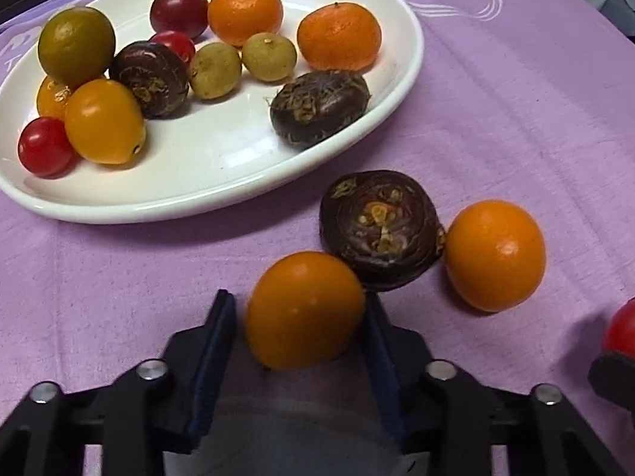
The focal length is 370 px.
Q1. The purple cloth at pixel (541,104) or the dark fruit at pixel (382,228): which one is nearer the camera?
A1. The dark fruit.

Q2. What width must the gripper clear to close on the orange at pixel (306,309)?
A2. Around 3.7 centimetres.

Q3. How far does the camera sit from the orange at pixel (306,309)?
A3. Around 9.7 centimetres.

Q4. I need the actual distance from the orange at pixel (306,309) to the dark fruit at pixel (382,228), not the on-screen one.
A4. Around 3.8 centimetres.

